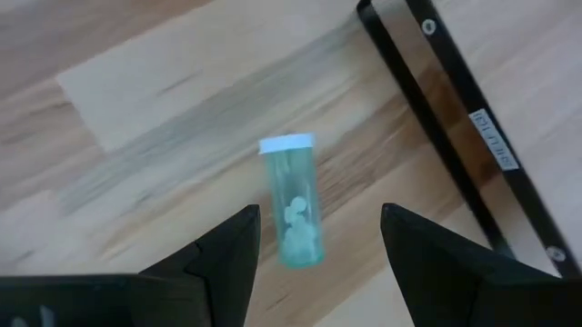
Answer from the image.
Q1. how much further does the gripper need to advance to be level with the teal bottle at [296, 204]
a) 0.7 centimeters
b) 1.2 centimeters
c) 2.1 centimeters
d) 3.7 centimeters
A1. d

